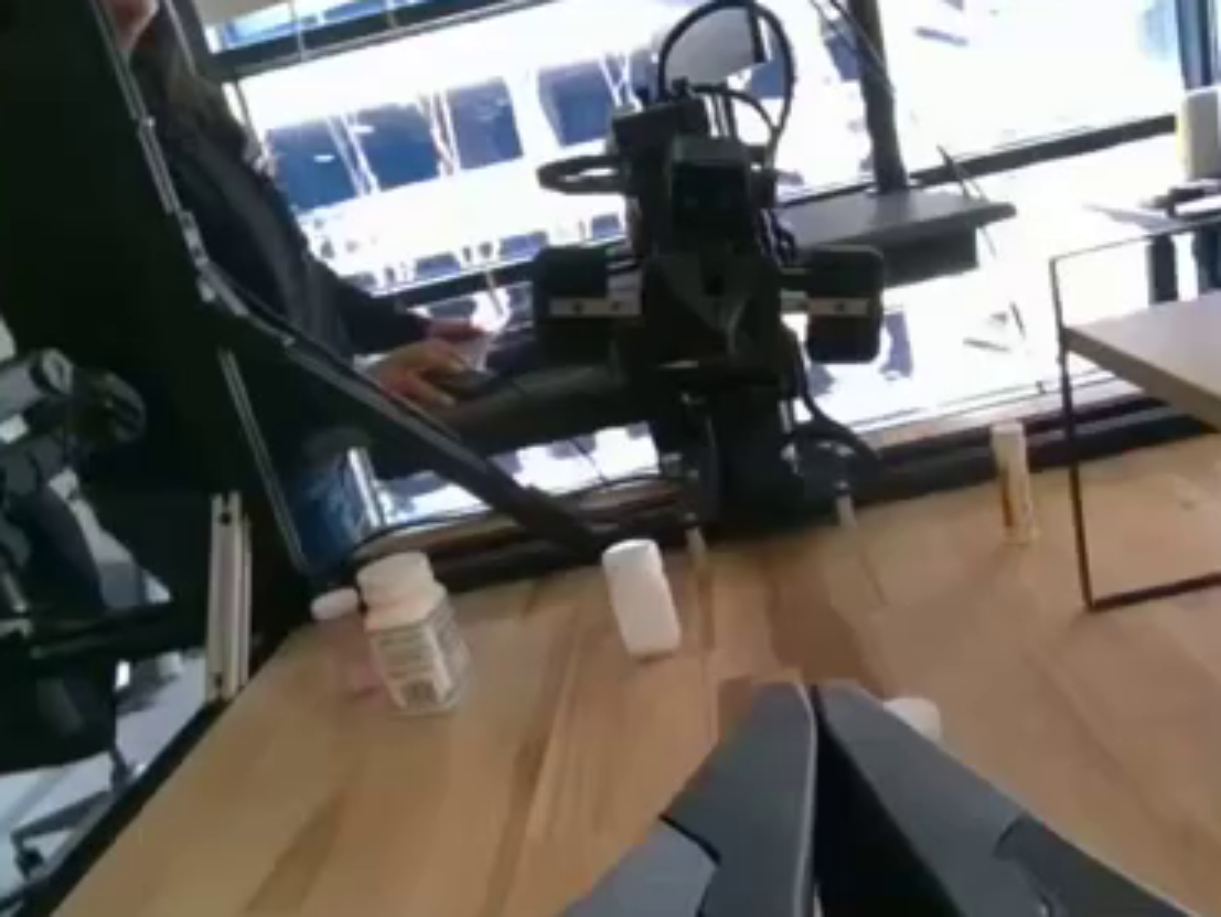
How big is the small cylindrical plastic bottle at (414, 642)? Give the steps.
Actual span ≈ 9.0 cm
Opposite edges: (386, 557), (438, 711)
Span in pixels = √((438 − 386)² + (711 − 557)²) = 163 px
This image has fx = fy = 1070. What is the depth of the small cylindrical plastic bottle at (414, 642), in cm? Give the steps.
Depth = focal length × actual span / span in pixels = 1070 × 9.0 / 163 = 59.1 cm
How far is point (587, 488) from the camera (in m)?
0.873
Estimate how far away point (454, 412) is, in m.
1.086
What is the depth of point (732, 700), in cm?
53.8
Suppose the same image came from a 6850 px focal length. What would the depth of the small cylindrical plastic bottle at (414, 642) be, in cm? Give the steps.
Depth = focal length × actual span / span in pixels = 6850 × 9.0 / 163 = 378.2 cm
